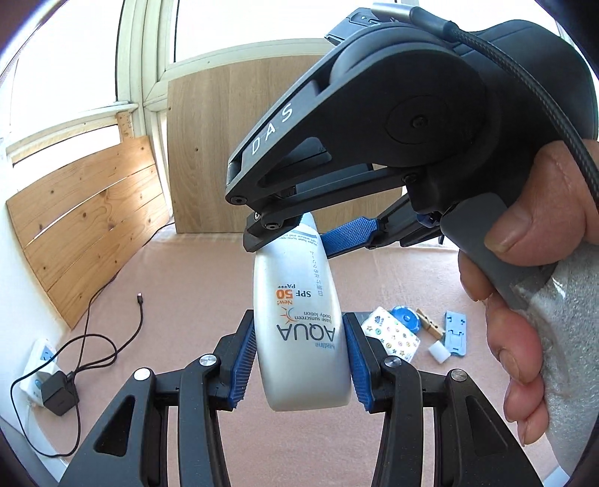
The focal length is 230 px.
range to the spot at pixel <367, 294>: 37.5 centimeters
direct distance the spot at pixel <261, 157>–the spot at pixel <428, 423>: 30.2 centimeters
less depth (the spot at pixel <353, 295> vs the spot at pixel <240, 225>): The spot at pixel <353, 295>
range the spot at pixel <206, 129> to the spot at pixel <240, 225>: 25.7 centimeters
